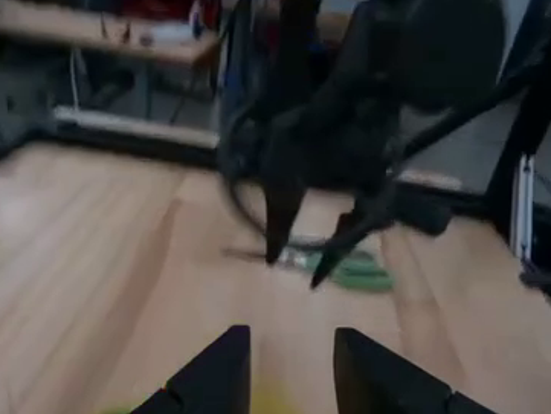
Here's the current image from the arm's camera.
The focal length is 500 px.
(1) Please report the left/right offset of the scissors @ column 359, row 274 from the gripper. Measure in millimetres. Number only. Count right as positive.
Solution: +104
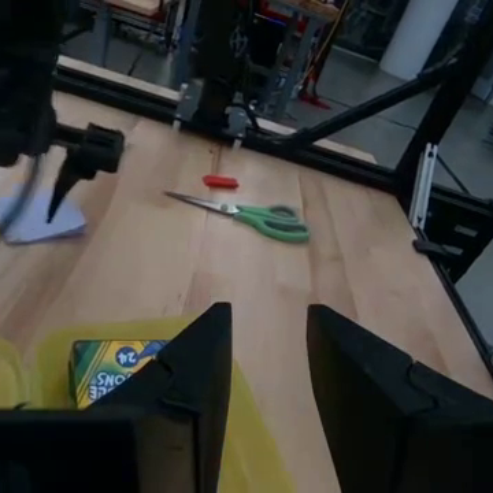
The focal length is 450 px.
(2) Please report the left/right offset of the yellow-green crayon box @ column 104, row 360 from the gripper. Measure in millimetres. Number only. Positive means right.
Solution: -97
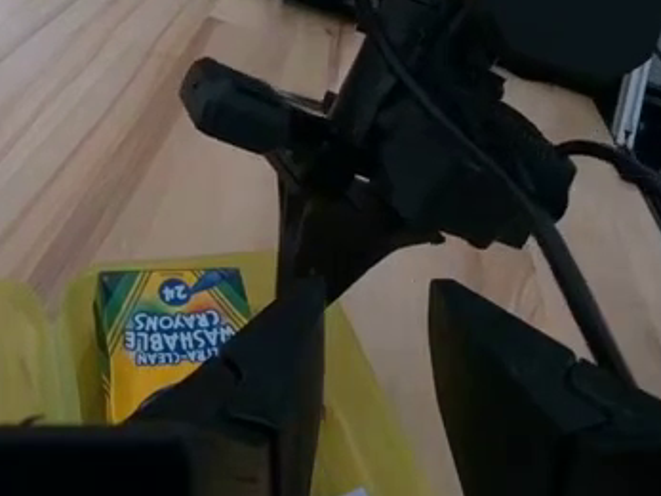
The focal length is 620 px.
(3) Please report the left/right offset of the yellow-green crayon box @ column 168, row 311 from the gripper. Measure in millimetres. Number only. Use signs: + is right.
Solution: -87
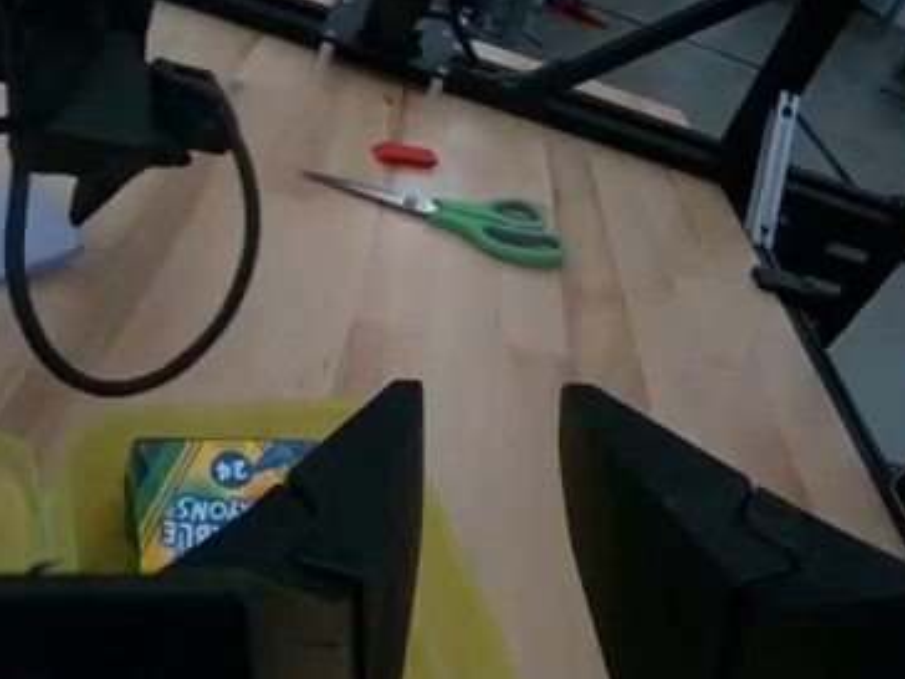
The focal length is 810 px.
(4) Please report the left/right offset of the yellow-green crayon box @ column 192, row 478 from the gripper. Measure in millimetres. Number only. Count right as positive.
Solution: -97
